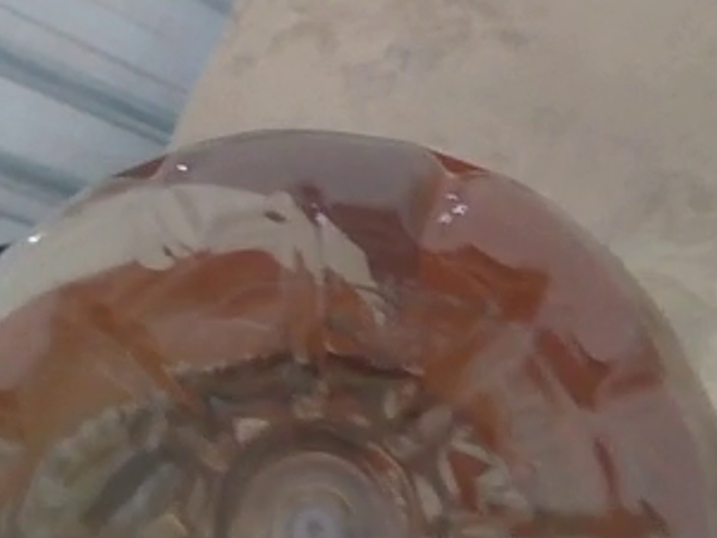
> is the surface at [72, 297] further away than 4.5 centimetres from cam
Yep.
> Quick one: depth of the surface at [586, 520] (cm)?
~6.7 centimetres.
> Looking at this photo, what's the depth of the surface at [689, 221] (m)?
~0.367 metres.
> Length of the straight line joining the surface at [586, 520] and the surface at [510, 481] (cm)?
~0.6 centimetres.
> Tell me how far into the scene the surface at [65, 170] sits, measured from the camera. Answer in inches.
~28.0 inches.
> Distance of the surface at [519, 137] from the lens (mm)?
~441 millimetres.
